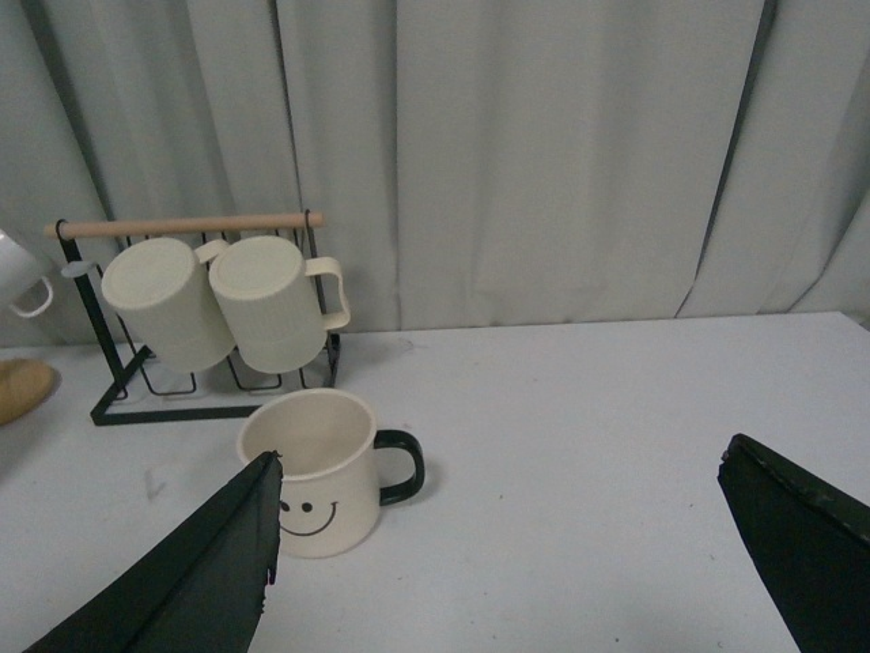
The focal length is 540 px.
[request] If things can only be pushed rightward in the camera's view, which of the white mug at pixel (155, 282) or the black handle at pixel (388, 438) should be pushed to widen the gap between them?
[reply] The black handle
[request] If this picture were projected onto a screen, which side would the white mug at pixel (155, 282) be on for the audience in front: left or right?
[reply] Left
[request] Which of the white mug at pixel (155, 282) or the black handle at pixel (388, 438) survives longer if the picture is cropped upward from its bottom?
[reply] The white mug
